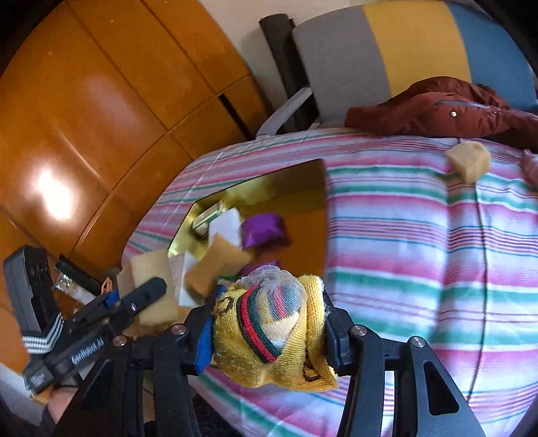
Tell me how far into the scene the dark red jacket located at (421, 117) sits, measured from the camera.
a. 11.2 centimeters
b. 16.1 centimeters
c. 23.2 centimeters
c
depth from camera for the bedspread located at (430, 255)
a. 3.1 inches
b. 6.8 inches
b
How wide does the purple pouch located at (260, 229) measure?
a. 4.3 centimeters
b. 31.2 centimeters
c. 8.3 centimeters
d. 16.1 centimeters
a
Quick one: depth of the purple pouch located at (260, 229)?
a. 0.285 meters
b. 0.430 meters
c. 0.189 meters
a
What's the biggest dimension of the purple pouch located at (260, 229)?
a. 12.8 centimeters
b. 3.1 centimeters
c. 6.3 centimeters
c
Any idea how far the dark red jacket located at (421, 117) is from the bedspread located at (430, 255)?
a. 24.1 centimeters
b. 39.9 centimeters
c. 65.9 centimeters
a
